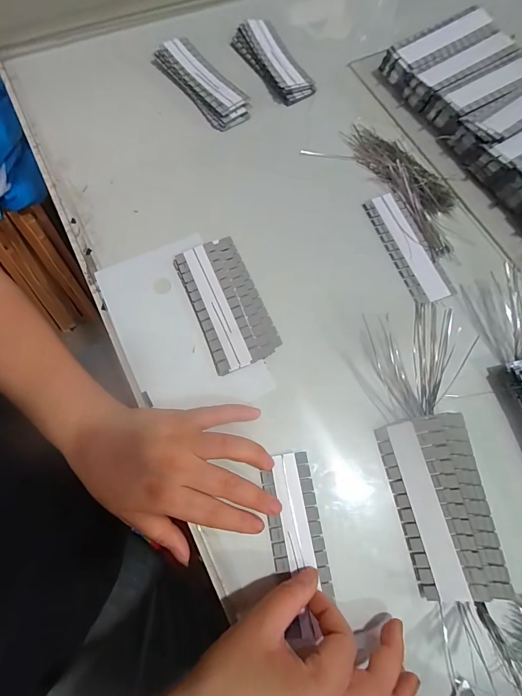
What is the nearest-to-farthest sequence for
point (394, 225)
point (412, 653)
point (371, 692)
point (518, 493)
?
point (371, 692) < point (412, 653) < point (518, 493) < point (394, 225)

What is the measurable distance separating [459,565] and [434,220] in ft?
1.024

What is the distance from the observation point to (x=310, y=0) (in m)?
0.513

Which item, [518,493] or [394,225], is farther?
[394,225]

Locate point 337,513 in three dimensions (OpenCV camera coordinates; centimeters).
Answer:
(6.0, 13.2, 27.2)

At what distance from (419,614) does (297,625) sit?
0.090 metres

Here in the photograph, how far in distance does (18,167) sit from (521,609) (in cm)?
90.7

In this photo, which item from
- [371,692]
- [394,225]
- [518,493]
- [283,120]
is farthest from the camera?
[283,120]

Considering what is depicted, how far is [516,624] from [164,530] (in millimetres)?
265

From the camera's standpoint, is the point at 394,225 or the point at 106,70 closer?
the point at 394,225

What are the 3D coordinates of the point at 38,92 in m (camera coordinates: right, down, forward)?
(-0.260, -0.295, 0.410)

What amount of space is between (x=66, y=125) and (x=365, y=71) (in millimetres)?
353

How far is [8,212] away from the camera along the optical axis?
2.278ft

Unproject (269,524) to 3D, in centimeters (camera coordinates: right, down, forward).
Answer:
(0.6, 13.9, 26.7)

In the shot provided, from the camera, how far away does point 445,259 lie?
1.162 ft

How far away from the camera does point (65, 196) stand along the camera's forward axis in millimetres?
362

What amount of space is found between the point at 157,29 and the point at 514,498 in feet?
2.066

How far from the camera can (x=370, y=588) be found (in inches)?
10.00

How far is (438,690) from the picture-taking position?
0.236 meters

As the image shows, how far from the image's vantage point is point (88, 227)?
1.160ft

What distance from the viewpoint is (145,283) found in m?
0.335

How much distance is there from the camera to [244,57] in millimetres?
436

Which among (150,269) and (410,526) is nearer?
(410,526)
